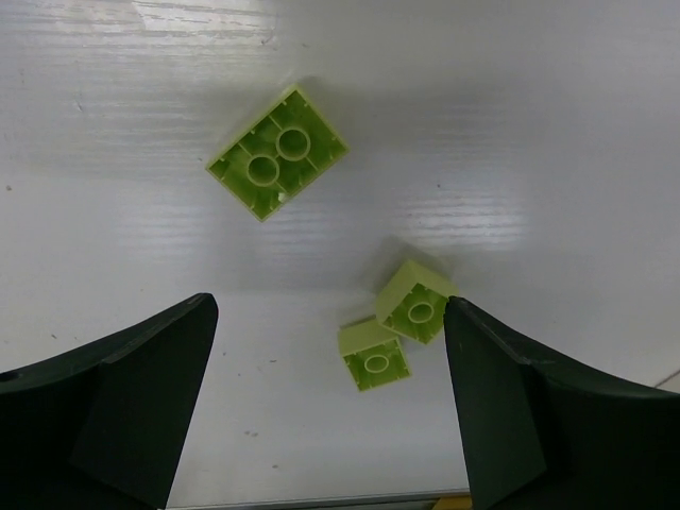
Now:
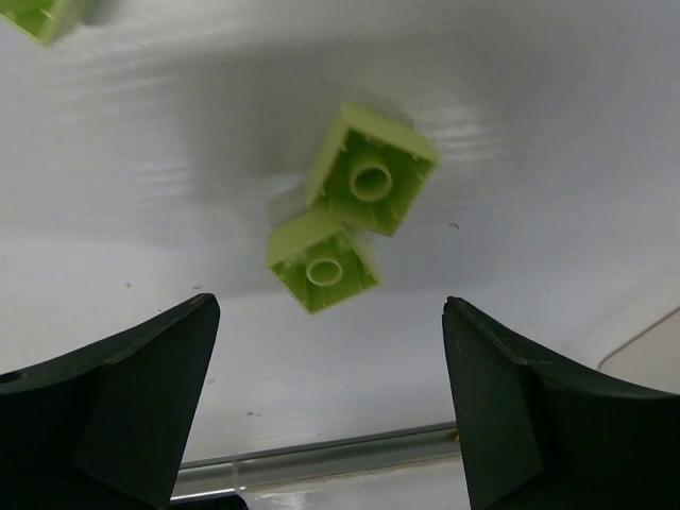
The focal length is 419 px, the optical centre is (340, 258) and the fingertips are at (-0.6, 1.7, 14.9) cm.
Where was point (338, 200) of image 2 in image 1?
[398, 320]
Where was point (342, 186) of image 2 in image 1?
[403, 313]
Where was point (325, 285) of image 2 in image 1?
[375, 372]
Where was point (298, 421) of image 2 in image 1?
[314, 477]
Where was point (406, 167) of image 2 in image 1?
[442, 305]
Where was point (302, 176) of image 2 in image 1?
[369, 296]
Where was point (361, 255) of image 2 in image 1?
[404, 355]
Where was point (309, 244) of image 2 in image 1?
[373, 346]
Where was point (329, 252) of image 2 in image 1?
[383, 351]
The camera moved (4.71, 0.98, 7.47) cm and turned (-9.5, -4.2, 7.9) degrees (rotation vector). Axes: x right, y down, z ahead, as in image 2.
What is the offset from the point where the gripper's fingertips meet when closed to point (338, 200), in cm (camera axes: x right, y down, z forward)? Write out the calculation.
Same point in image 1: (398, 320)
Lens distortion: small
With the camera's turn undone = (398, 320) rotated by (9.5, 4.2, -7.9) degrees = (432, 240)
Shift in x = 432 − 338 = 94 px
Pixels from centre = 432 − 340 = 92 px
Depth = (focal length × move right − pixels from centre × move ahead) ÷ shift = (419 × 4.71 − 92 × 7.47) ÷ 94 = (1973.49 − 687.24) ÷ 94 = 1286.25 ÷ 94 = 13.7 cm
Right of the camera = (x − centre x) × depth ÷ focal length = (338 − 340) × 13.7 ÷ 419 = -0.1 cm
Down from the camera = (y − centre y) × depth ÷ focal length = (200 − 258) × 13.7 ÷ 419 = -1.9 cm
From the fingertips = (right, down, depth) − fingertips = (-0.1, -1.9, 13.7) − (-0.6, 1.7, 14.9) = (0.5, -3.6, -1.2) cm
Between the fingers? no
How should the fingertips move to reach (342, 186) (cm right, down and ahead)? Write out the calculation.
Same point in image 1: (403, 313)
Lens distortion: small
With the camera's turn undone = (403, 313) rotated by (9.5, 4.2, -7.9) degrees = (437, 232)
Shift in x = 437 − 342 = 95 px
Pixels from centre = 437 − 340 = 97 px
Depth = (focal length × move right − pixels from centre × move ahead) ÷ shift = (419 × 4.71 − 97 × 7.47) ÷ 95 = (1973.49 − 724.59) ÷ 95 = 1248.9 ÷ 95 = 13.1 cm
Right of the camera = (x − centre x) × depth ÷ focal length = (342 − 340) × 13.1 ÷ 419 = 0.1 cm
Down from the camera = (y − centre y) × depth ÷ focal length = (186 − 258) × 13.1 ÷ 419 = -2.3 cm
From the fingertips = (right, down, depth) − fingertips = (0.1, -2.3, 13.1) − (-0.6, 1.7, 14.9) = (0.7, -4.0, -1.8) cm
Between the fingers? no
